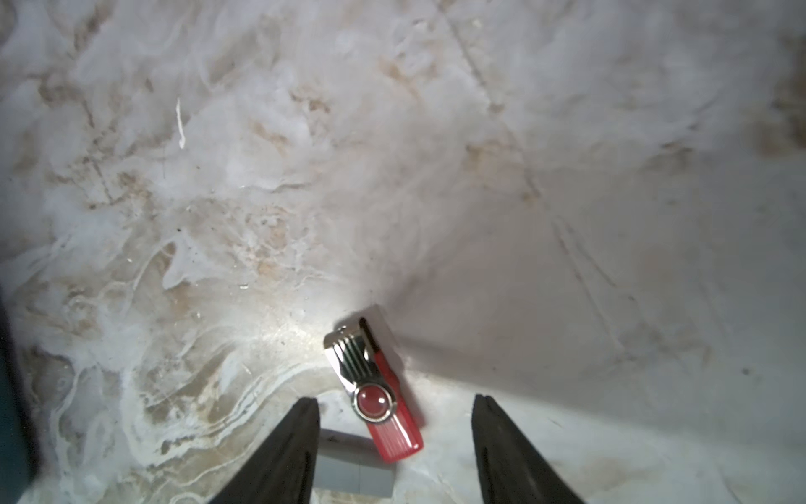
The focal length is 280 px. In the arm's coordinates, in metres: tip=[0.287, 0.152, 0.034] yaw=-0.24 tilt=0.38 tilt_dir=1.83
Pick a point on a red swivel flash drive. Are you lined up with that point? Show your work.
Red swivel flash drive: at (375, 388)
Spot straight below the gripper: (409, 374)
Gap right in the image: about -0.010 m
Gap up in the image: about 0.000 m
Image right, in the arm's axes = (cos(yaw), sin(yaw)) = (cos(-0.24), sin(-0.24)) = (0.971, -0.238)
Image up, in the arm's axes = (-sin(yaw), cos(yaw)) = (0.238, 0.971)
Move = gap right * image right + gap up * image up = -0.010 * (0.971, -0.238) + 0.000 * (0.238, 0.971) = (-0.010, 0.002) m
Target = tip + move = (0.287, 0.152) + (-0.010, 0.002) = (0.277, 0.154) m
Length of the move = sqrt((-0.010)^2 + 0.002^2) = 0.010 m
Lined up (within 0.02 m)? 0.010 < 0.02, so yes
